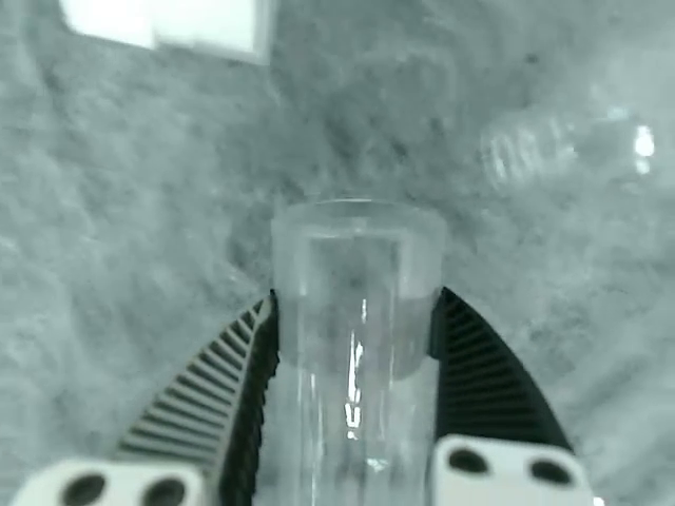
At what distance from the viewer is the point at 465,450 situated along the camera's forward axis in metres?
0.08

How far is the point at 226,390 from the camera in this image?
0.319ft

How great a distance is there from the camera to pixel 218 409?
92mm
